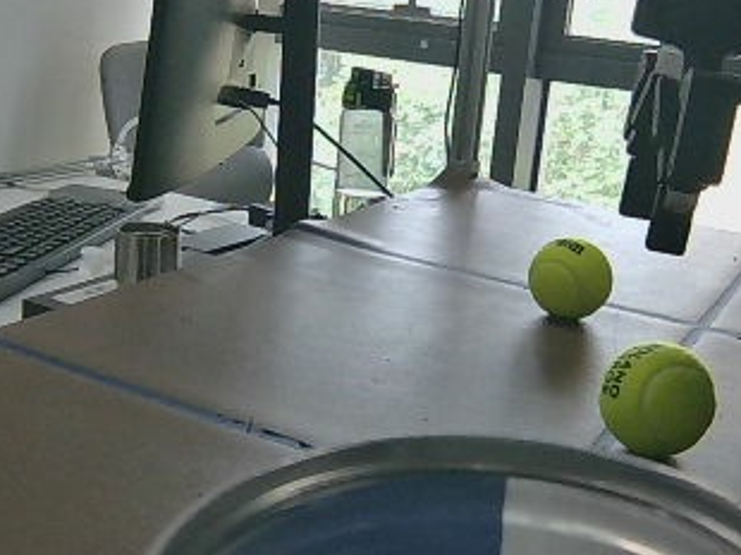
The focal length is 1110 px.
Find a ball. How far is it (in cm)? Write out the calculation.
Pixel: (660, 391)
Endpoints: (617, 358), (698, 439)
Span in pixels = sqrt((698 - 617)^2 + (439 - 358)^2) = 115 px
Physical span ≈ 6.4 cm
Depth = focal length * physical span / span in pixels = 1110 * 6.4 / 115 = 61.8 cm
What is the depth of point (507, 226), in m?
1.20
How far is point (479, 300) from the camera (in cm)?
93.4
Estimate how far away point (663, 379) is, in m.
0.64
